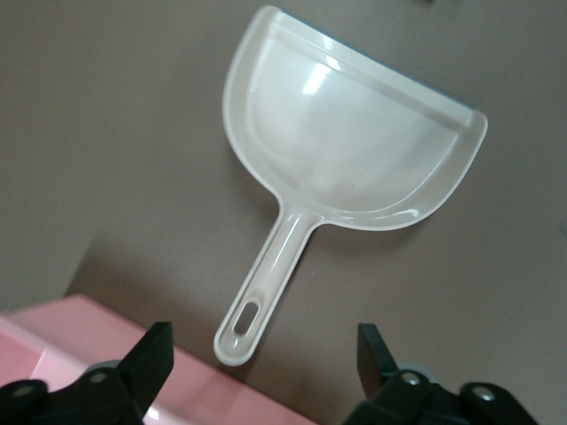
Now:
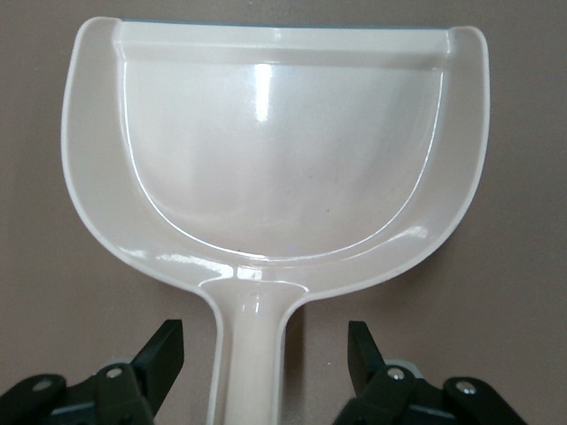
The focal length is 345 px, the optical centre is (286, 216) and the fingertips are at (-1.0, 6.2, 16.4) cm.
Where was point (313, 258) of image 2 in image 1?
[334, 212]
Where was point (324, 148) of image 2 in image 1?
[369, 149]
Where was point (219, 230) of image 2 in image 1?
[284, 168]
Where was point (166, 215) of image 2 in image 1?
[258, 147]
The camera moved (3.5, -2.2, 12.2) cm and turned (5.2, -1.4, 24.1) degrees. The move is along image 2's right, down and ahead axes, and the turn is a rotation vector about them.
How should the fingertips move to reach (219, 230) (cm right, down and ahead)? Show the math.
Same point in image 1: (284, 168)
Lens distortion: small
Corrected for the turn = (284, 168) rotated by (-5.2, 1.4, -24.1) degrees = (279, 202)
Parallax in x = 279 − 219 = 60 px
Pixels from centre = 279 − 286 = -7 px
Depth = (focal length × move right − pixels from centre × move ahead) / parallax = (345 × 3.5 − (-7) × 12.2) / 60 = (1207.5 − (-85.4)) / 60 = 1292.9 / 60 = 21.5 cm
Right of the camera = (x − centre x) × depth / focal length = (219 − 286) × 21.5 / 345 = -4.2 cm
Down from the camera = (y − centre y) × depth / focal length = (230 − 216) × 21.5 / 345 = 0.9 cm
From the fingertips = (right, down, depth) − fingertips = (-4.2, 0.9, 21.5) − (-1.0, 6.2, 16.4) = (-3.2, -5.3, 5.1) cm
Between the fingers? no
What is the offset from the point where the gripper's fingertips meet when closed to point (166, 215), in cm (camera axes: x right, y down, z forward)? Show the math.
Same point in image 1: (258, 147)
Lens distortion: small
Corrected for the turn = (258, 147) rotated by (-5.2, 1.4, -24.1) degrees = (248, 194)
Parallax in x = 248 − 166 = 82 px
Pixels from centre = 248 − 286 = -38 px
Depth = (focal length × move right − pixels from centre × move ahead) / parallax = (345 × 3.5 − (-38) × 12.2) / 82 = (1207.5 − (-463.6)) / 82 = 1671.1 / 82 = 20.4 cm
Right of the camera = (x − centre x) × depth / focal length = (166 − 286) × 20.4 / 345 = -7.1 cm
Down from the camera = (y − centre y) × depth / focal length = (215 − 216) × 20.4 / 345 = -0.1 cm
From the fingertips = (right, down, depth) − fingertips = (-7.1, -0.1, 20.4) − (-1.0, 6.2, 16.4) = (-6.1, -6.3, 4.0) cm
Between the fingers? no
